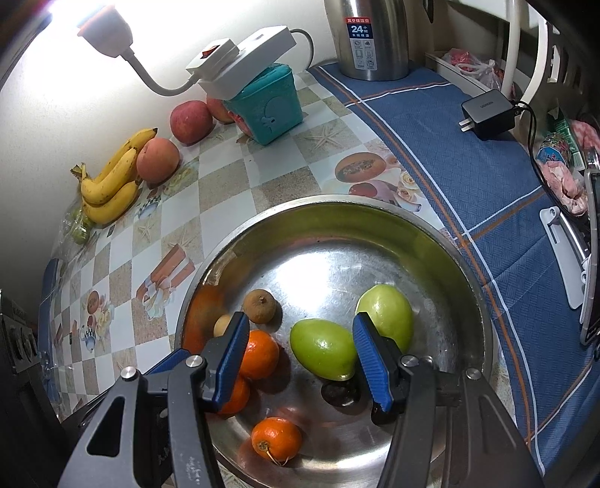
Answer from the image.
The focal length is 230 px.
Judge whether the surface at x=157, y=193 lies more than 20 centimeters away from the camera.

yep

How far does the surface at x=257, y=262 lie from the point of view of this shot?

It's 19.3 centimeters away.

How far is the surface at x=152, y=220 from me, looking through this camera?

27.2 centimeters from the camera.

Does the surface at x=261, y=285 appear deeper in the image than the surface at x=331, y=323?

yep

Tell me the distance from the camera to the surface at x=299, y=434.

Depth: 13.0 centimeters.

Range to the surface at x=452, y=146?

19.3 centimeters, roughly.

